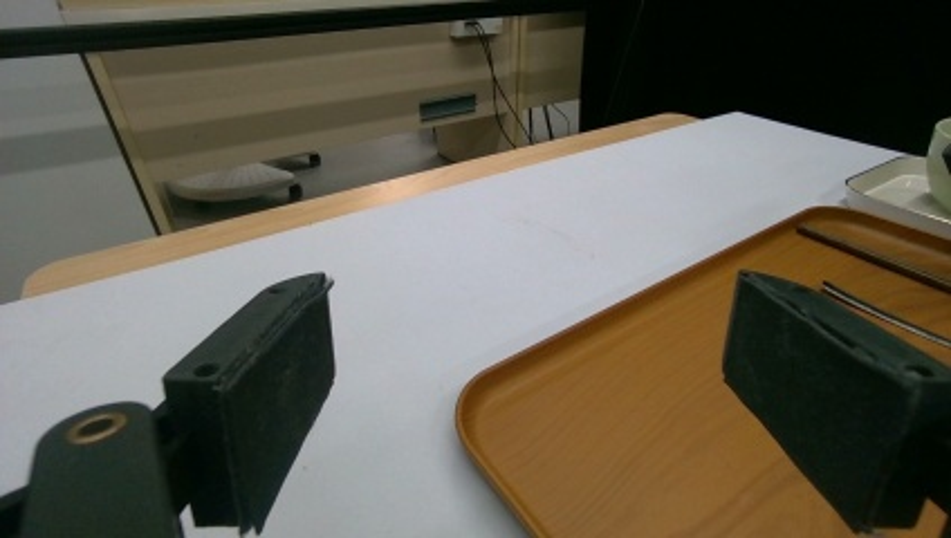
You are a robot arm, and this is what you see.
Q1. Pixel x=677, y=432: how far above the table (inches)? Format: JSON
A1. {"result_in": 0.0}

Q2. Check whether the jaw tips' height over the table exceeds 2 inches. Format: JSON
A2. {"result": true}

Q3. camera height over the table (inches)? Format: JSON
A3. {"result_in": 7.3}

